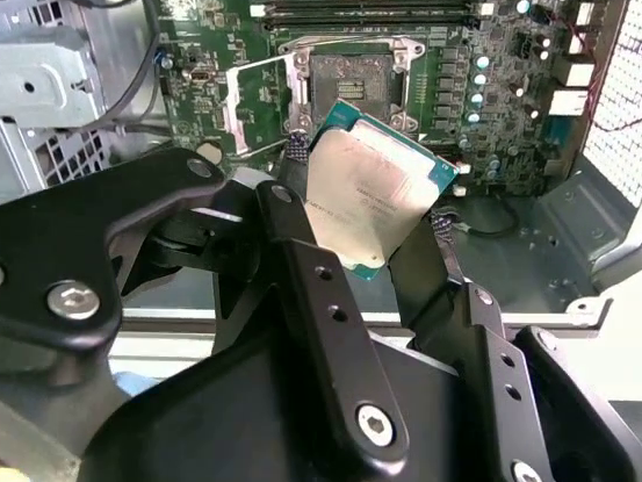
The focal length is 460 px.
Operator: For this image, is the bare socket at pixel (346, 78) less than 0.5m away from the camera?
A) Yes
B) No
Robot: A) Yes
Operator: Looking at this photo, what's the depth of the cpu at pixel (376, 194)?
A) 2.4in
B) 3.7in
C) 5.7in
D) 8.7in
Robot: C) 5.7in
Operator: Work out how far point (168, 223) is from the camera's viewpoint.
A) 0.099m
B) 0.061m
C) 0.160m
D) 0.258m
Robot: A) 0.099m
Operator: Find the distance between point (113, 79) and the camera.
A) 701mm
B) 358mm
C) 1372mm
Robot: B) 358mm
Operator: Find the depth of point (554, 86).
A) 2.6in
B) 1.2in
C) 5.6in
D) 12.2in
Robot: D) 12.2in
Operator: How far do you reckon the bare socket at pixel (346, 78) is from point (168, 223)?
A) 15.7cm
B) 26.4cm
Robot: B) 26.4cm
